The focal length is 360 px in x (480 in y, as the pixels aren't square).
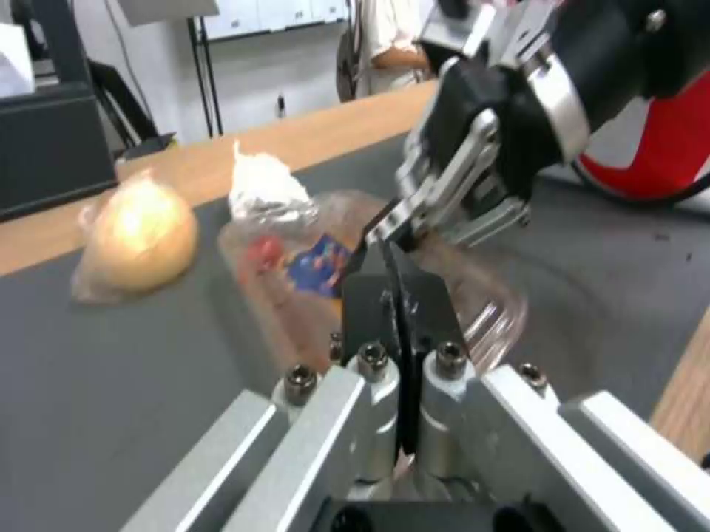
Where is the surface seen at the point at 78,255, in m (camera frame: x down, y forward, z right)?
(-0.009, 0.332, -0.258)

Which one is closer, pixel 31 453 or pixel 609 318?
pixel 31 453

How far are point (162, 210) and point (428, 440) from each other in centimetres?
25.8

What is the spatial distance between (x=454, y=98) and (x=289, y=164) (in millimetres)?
351

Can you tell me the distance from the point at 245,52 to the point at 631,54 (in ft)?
9.616

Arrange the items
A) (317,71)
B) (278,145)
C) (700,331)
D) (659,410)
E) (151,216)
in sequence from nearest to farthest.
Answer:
(659,410) → (700,331) → (151,216) → (278,145) → (317,71)

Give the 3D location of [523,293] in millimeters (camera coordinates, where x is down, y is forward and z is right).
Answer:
(13, 253, 121)

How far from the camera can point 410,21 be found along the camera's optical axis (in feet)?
6.225

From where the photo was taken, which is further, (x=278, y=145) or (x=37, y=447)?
(x=278, y=145)

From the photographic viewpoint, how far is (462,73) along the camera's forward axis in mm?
166

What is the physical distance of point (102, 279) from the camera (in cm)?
26.2

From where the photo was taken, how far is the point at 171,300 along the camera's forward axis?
0.273 meters

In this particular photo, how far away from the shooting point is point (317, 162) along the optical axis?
486mm

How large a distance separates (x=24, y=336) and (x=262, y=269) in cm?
16.8

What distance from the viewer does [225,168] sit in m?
0.488

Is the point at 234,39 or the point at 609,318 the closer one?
the point at 609,318

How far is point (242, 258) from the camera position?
0.966ft

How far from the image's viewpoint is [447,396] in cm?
8.6

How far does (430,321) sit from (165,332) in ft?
0.682

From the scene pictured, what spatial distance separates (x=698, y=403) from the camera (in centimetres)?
18.0

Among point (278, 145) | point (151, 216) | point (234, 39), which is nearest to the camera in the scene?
point (151, 216)

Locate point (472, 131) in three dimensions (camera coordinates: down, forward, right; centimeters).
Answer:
(-4.6, 16.0, 5.4)

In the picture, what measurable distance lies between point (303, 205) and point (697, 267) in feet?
1.021
